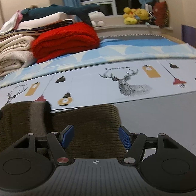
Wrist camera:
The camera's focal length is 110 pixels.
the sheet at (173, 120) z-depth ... 10.6 inches
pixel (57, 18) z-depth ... 28.3 inches
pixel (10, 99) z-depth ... 20.1 inches
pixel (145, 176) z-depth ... 1.6 inches
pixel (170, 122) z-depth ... 10.5 inches
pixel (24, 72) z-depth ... 29.9 inches
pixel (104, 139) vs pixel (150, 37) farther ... Pixel (150, 37)
